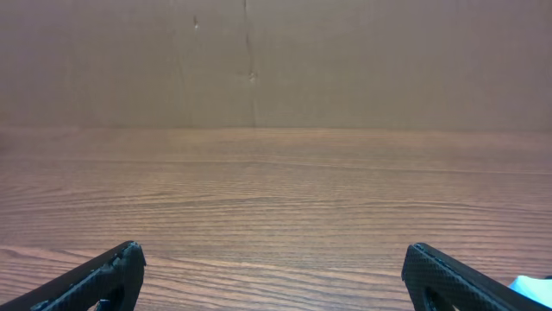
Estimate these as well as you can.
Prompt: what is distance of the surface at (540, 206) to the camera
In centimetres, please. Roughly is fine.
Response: 37 cm

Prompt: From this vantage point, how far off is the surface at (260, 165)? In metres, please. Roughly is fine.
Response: 0.50 m

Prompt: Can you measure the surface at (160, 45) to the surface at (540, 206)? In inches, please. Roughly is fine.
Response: 27 in

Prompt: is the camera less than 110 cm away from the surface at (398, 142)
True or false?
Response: true

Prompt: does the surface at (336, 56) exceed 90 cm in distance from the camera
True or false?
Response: false

